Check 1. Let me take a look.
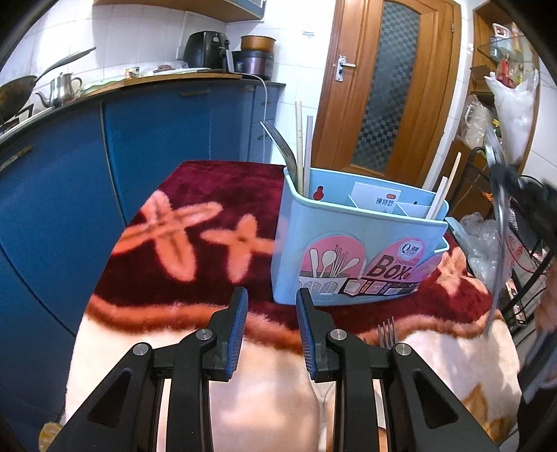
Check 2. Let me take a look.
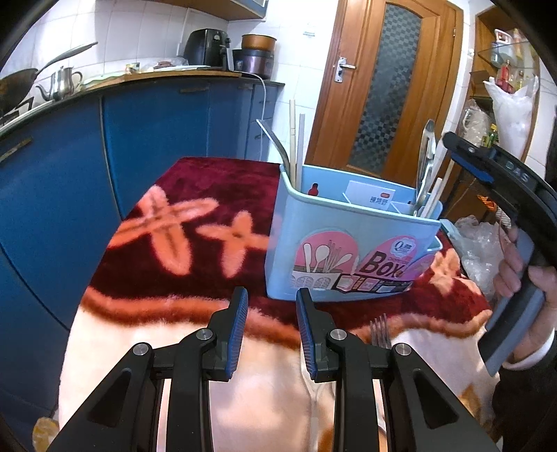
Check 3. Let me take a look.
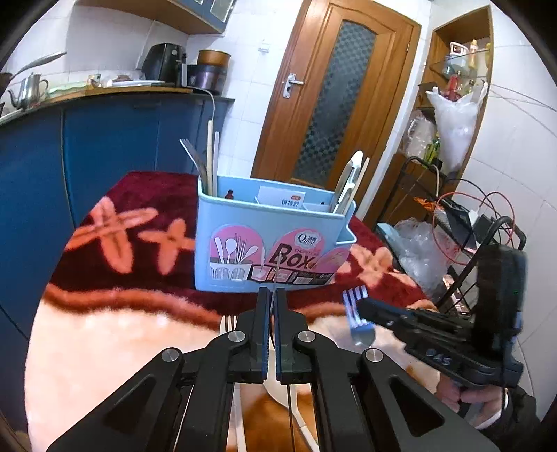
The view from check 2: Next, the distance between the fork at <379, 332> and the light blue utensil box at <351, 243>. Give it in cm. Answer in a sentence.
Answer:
A straight line from the fork at <379, 332> to the light blue utensil box at <351, 243> would be 10.2 centimetres long.
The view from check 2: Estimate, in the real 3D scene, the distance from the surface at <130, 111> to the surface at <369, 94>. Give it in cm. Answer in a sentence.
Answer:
distance from the surface at <130, 111> to the surface at <369, 94> is roughly 128.1 centimetres
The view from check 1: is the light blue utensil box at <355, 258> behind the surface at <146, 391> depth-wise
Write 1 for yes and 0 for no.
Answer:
1
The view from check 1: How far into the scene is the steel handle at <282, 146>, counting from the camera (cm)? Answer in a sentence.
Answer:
The steel handle at <282, 146> lies at roughly 15.1 centimetres from the camera.
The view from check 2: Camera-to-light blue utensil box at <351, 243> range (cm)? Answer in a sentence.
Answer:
Looking through the camera, the light blue utensil box at <351, 243> is about 15.7 centimetres away.
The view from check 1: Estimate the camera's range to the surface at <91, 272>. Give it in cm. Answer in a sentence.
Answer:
In camera coordinates, the surface at <91, 272> has a depth of 46.7 centimetres.
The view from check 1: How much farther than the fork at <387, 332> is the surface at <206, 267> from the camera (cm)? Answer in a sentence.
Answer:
Along the optical axis, the surface at <206, 267> is offset behind the fork at <387, 332> by 4.1 centimetres.
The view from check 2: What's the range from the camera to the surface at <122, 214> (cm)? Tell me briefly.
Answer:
The surface at <122, 214> is at a depth of 55.7 centimetres.
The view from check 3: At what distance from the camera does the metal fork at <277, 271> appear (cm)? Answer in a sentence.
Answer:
The metal fork at <277, 271> appears at a camera distance of 23.5 centimetres.
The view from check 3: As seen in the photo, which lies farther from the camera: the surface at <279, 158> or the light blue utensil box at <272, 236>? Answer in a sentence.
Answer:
Depth comparison of the surface at <279, 158> and the light blue utensil box at <272, 236>: the farther is the surface at <279, 158>.
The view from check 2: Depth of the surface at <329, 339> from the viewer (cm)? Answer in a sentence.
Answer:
Measured from the camera, the surface at <329, 339> is 7.4 centimetres away.
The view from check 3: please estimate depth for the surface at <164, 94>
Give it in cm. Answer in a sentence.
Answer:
The z-distance from the camera to the surface at <164, 94> is 64.3 centimetres.
